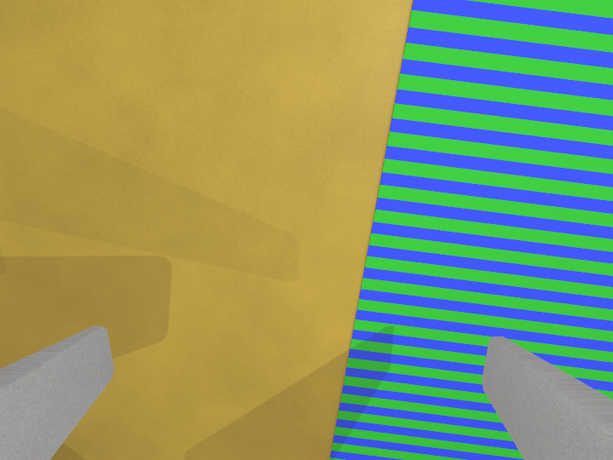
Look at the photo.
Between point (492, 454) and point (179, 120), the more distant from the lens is point (492, 454).
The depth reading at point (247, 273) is 12.1 centimetres.
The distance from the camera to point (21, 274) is 12.5 centimetres.
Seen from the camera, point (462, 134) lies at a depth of 10.4 centimetres.
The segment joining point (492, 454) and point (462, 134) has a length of 13.9 centimetres.
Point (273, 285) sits 12.2 centimetres from the camera.
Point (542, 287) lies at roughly 11.7 centimetres from the camera.
